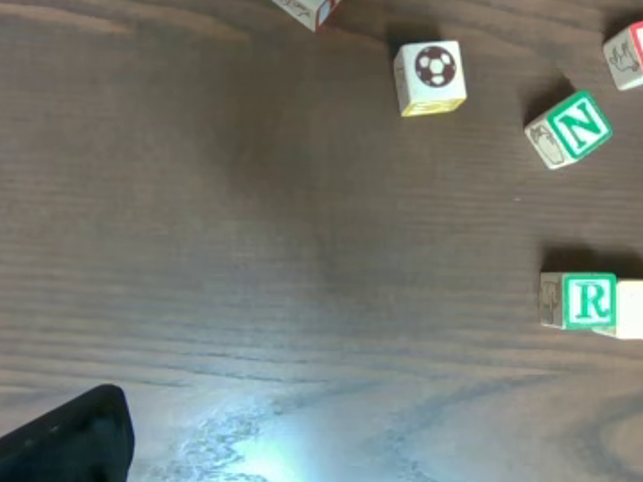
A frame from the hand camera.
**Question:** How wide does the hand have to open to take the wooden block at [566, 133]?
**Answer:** 4 cm

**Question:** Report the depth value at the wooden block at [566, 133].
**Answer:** 30 cm

